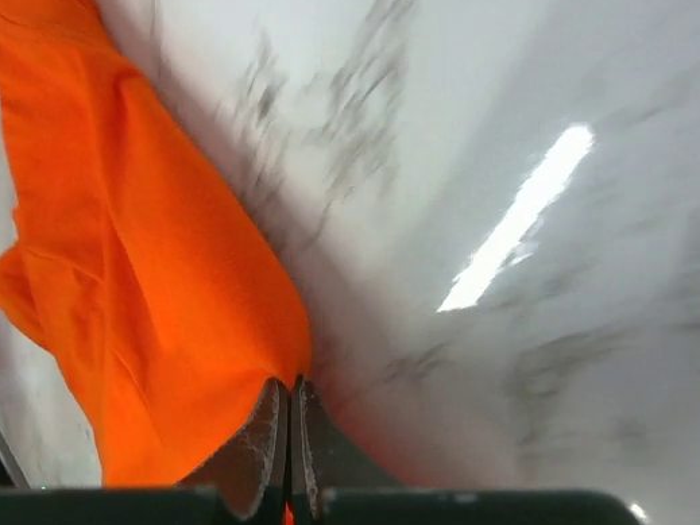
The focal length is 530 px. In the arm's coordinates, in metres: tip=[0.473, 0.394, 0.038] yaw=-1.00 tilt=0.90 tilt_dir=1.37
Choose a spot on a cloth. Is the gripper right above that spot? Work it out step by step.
Cloth: pixel (140, 274)
Spot straight below the gripper: (340, 367)
Gap right in the image ~ -0.074 m
Gap up in the image ~ 0.023 m
Image right, in the arm's axes = (cos(yaw), sin(yaw)) = (cos(-1.00), sin(-1.00)) = (0.540, -0.841)
Image up, in the arm's axes = (-sin(yaw), cos(yaw)) = (0.841, 0.540)
Move = gap right * image right + gap up * image up = -0.074 * (0.540, -0.841) + 0.023 * (0.841, 0.540) = (-0.021, 0.075) m
New position = tip + move = (0.473, 0.394) + (-0.021, 0.075) = (0.452, 0.469) m
Distance to move = sqrt((-0.021)**2 + 0.075**2) = 0.078 m
Lined up (within 0.02 m)? 0.078 >= 0.02, so no
